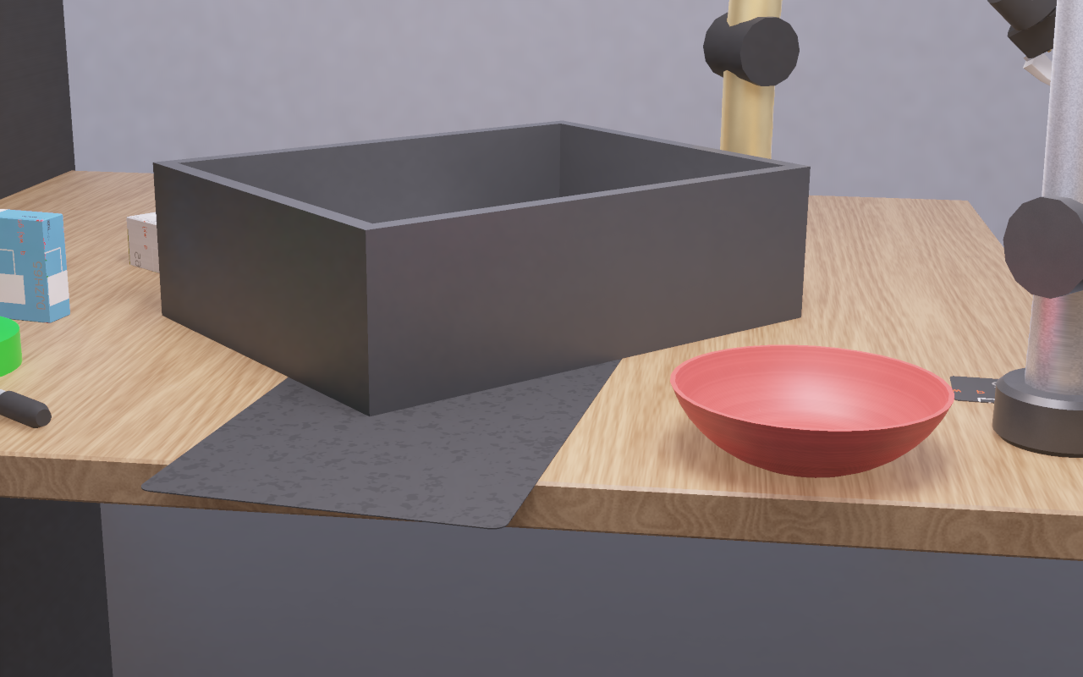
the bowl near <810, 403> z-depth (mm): 959
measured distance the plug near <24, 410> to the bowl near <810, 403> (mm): 485
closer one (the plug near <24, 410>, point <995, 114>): plug near <24, 410>
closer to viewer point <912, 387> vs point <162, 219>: point <912, 387>
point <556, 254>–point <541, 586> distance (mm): 1339
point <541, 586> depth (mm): 2299
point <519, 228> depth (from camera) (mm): 1006
